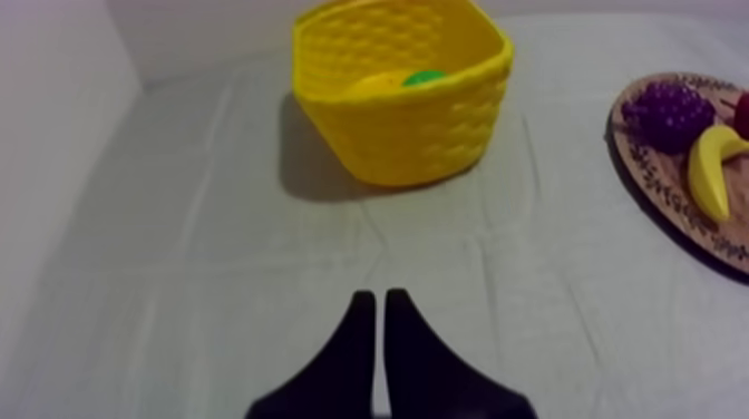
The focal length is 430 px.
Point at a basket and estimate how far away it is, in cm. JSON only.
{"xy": [407, 134], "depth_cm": 33.5}
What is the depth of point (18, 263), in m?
0.375
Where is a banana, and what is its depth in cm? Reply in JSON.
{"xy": [719, 144], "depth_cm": 31.7}
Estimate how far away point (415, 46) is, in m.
0.504
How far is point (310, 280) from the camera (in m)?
0.347
